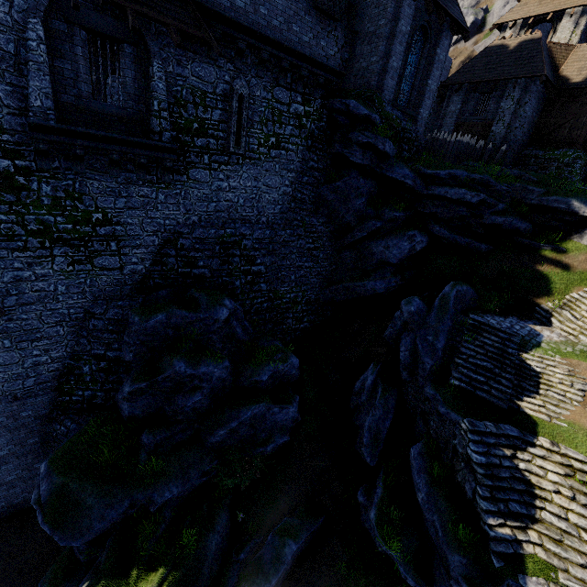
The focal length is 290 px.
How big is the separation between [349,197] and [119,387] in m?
14.5

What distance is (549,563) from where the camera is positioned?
8711 mm

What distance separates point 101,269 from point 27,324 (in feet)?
10.2

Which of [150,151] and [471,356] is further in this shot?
[471,356]

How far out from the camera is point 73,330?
11.7 meters

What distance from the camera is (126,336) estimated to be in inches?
436

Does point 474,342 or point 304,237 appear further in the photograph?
point 304,237

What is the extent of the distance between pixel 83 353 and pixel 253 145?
37.1 ft

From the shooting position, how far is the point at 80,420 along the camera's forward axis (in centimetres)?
1216

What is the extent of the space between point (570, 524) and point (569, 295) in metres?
11.5

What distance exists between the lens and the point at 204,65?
1069 cm

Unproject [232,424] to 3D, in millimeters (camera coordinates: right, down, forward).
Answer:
(-2476, 5305, 11914)

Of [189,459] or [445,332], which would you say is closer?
[189,459]

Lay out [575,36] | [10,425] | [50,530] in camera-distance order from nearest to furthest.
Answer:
[50,530] < [10,425] < [575,36]

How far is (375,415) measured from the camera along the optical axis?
1388 centimetres

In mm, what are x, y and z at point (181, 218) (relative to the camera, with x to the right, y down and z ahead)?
(-4740, -3154, 12383)

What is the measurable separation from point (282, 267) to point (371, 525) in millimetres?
11875

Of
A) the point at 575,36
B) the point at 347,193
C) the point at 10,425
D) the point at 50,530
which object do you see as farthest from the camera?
the point at 575,36

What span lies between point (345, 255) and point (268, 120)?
27.8 feet

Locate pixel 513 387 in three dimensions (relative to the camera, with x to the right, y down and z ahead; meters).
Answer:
(9.24, 3.96, 12.35)

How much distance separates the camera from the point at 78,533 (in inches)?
372

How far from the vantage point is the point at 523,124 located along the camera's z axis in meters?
20.6

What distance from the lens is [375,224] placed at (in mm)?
16703
